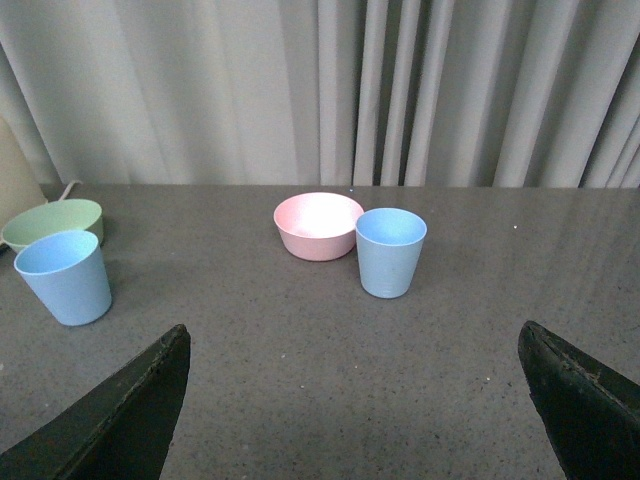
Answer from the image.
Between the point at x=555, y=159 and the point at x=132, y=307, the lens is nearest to the point at x=132, y=307.
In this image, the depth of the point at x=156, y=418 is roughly 8.1 cm.
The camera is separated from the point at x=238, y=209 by 64.5 cm.
